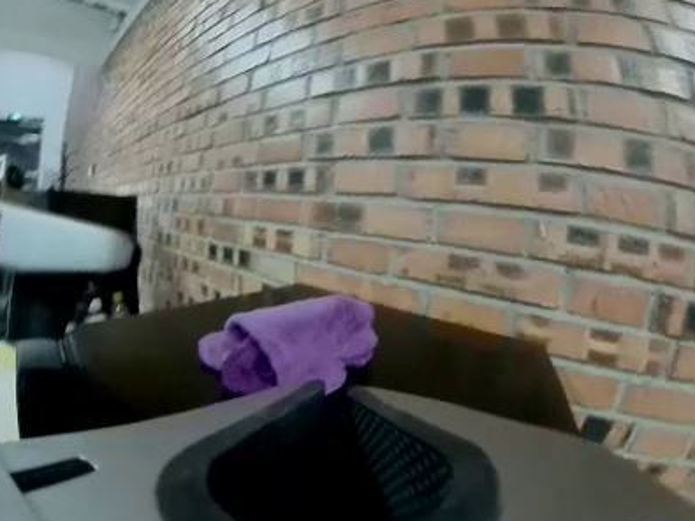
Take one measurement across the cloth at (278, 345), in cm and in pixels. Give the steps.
Physical span ≈ 14.2 cm
Endpoints: (197, 347), (377, 343)
Apparent span = √((377 - 197)² + (347 - 343)²) = 180 px
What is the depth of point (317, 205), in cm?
46.8
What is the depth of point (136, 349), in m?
0.188
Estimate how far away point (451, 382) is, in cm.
20.2
